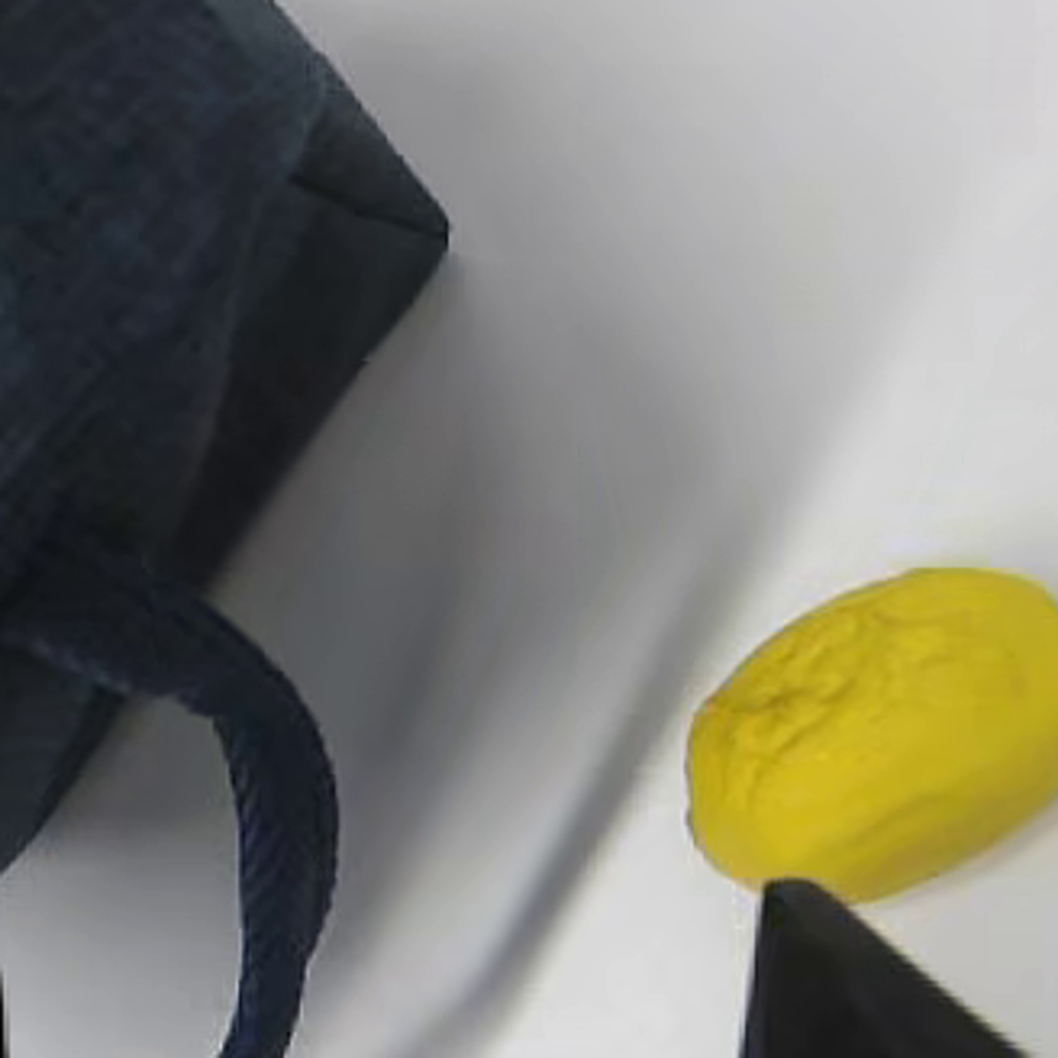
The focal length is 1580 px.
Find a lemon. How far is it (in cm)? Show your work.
Location: (904, 724)
Edge pixels: (826, 605), (954, 862)
Apparent size = sqrt((954 - 826)**2 + (862 - 605)**2) = 287 px
Physical size ~ 4.6 cm
Distance from the camera = focal length * physical size / apparent size = 1580 * 4.6 / 287 = 25.3 cm
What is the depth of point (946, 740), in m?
0.24
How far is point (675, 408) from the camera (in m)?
0.31
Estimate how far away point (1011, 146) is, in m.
0.30
